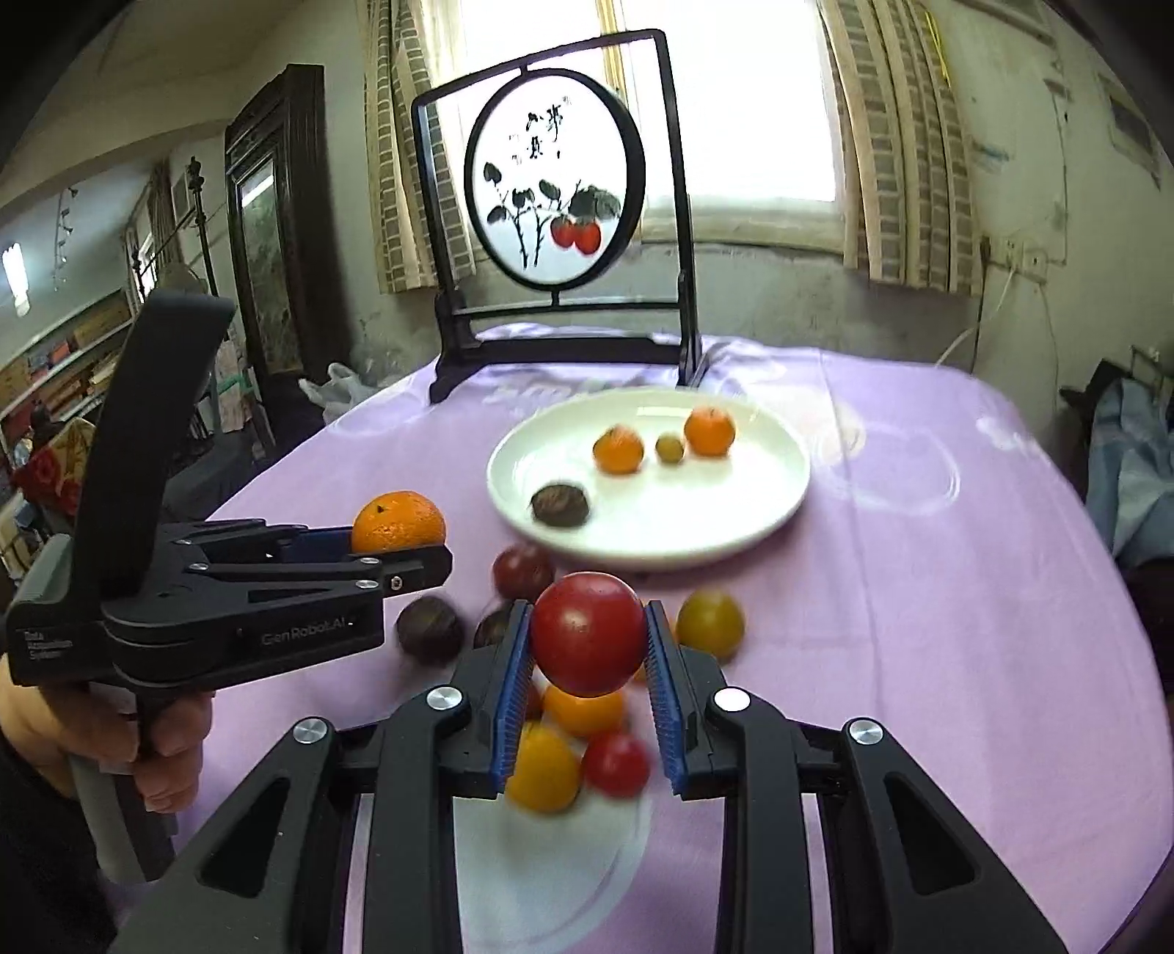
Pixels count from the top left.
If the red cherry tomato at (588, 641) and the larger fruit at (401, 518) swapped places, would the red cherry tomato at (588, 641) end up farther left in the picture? yes
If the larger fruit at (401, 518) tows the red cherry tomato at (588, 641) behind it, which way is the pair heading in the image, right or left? left
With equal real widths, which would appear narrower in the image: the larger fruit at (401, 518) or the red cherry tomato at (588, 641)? the larger fruit
